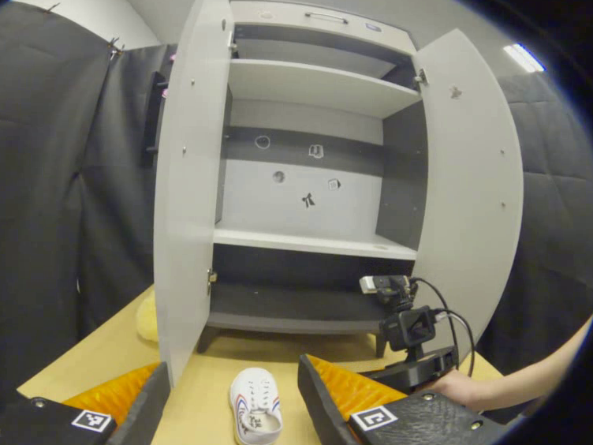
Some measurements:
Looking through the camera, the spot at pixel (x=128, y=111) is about 688 mm away.
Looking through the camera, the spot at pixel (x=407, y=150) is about 651 mm away.
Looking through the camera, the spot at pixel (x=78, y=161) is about 629 mm away.
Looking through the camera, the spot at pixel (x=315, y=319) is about 579 mm away.
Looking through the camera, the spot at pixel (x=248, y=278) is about 754 mm away.
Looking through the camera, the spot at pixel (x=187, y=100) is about 239 mm away.
